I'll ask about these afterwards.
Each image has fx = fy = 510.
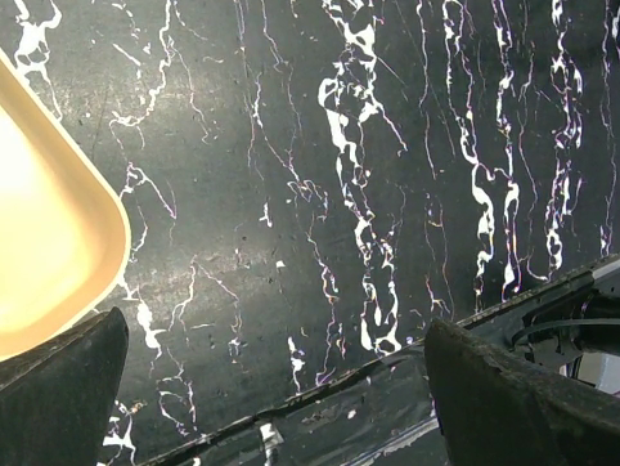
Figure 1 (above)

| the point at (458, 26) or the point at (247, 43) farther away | The point at (458, 26). |
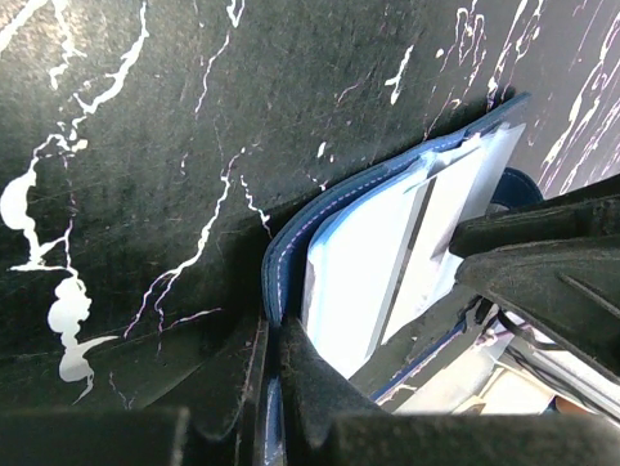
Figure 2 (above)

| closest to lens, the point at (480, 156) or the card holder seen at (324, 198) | The card holder seen at (324, 198). |
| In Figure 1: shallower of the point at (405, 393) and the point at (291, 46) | The point at (291, 46). |
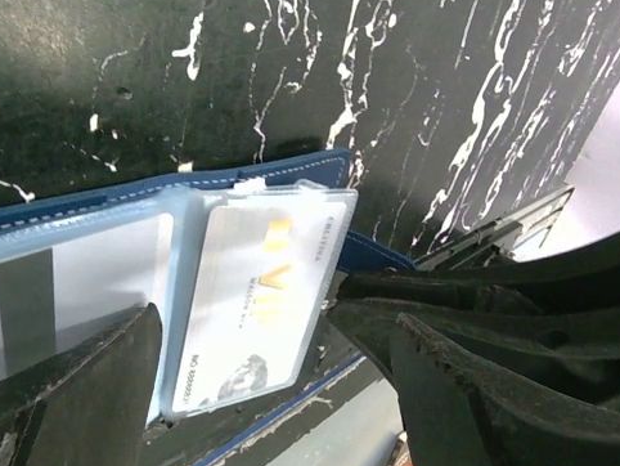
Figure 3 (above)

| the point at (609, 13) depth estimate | 40.7 cm. |
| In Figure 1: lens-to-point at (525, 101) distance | 48.3 cm. |
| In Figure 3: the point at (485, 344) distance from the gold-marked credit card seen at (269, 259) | 8.2 cm. |
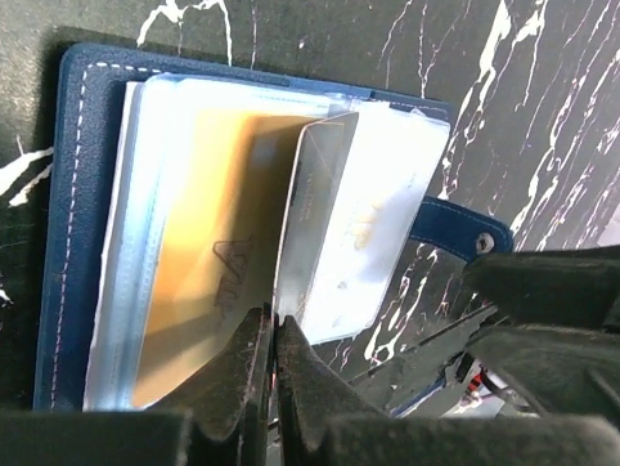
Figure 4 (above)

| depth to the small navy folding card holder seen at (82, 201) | 10.4 cm. |
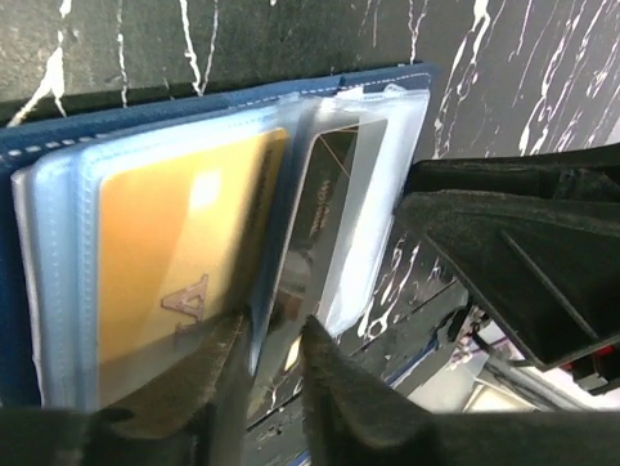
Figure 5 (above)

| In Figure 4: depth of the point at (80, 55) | 9.3 cm. |
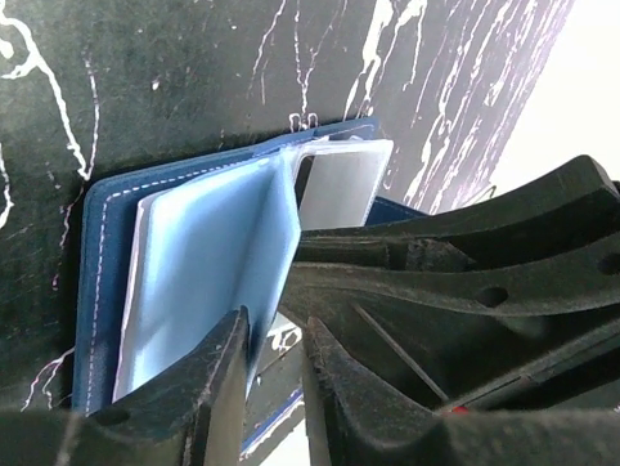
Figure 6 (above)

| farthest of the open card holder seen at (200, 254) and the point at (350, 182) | The point at (350, 182). |
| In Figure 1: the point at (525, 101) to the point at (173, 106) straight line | 34.0 cm. |
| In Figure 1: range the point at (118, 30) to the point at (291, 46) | 11.3 cm. |
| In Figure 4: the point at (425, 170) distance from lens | 19.9 cm. |
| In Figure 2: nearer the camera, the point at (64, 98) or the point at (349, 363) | The point at (64, 98). |
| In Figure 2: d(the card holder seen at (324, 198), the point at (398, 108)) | 3.6 cm. |
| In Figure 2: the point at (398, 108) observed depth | 14.9 cm. |
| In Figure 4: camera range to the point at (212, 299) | 14.7 cm. |
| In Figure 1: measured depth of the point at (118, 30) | 27.6 cm. |
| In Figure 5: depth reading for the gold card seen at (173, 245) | 10.6 cm. |
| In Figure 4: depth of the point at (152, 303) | 12.9 cm. |
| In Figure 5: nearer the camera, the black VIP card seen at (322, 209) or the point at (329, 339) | The point at (329, 339). |
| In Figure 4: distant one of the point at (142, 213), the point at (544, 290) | The point at (544, 290). |
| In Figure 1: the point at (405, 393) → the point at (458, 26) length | 30.6 cm. |
